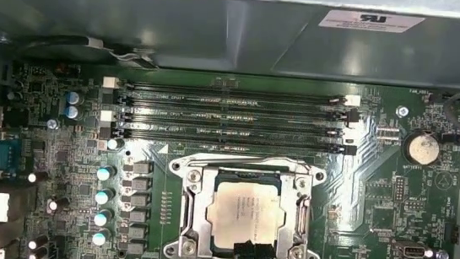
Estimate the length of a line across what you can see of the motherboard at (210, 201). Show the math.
Real size ~ 28.4 cm
Endpoints: (36, 195), (455, 211)
Apparent size = sqrt((455 - 36)**2 + (211 - 195)**2) = 419 px
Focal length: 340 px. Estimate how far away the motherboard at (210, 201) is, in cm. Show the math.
Depth = focal length * real size / apparent size = 340 * 28.4 / 419 = 23.0 cm
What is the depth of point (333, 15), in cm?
10.9
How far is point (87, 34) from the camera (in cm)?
16.5
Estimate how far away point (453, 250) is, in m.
0.227
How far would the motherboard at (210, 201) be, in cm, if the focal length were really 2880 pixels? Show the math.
Depth = focal length * real size / apparent size = 2880 * 28.4 / 419 = 195.2 cm
